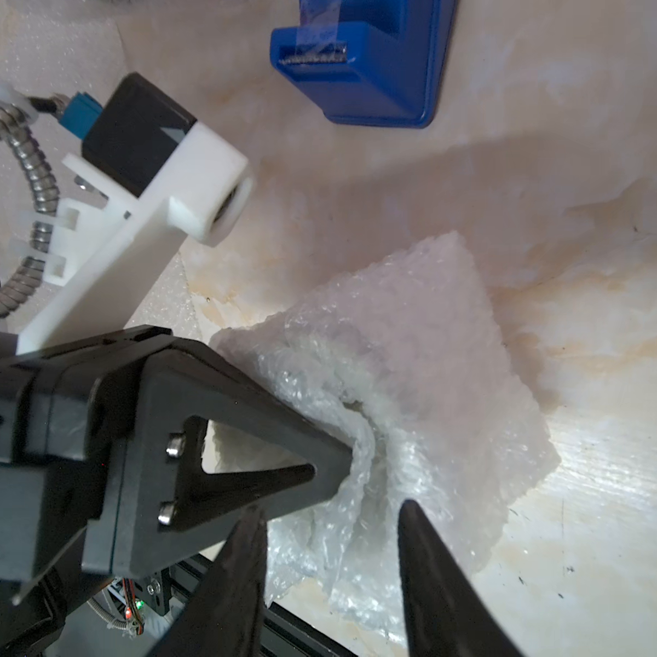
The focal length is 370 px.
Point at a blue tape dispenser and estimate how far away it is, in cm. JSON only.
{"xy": [361, 56], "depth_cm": 13.6}
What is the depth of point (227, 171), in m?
0.12
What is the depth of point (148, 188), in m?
0.12
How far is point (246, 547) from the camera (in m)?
0.08
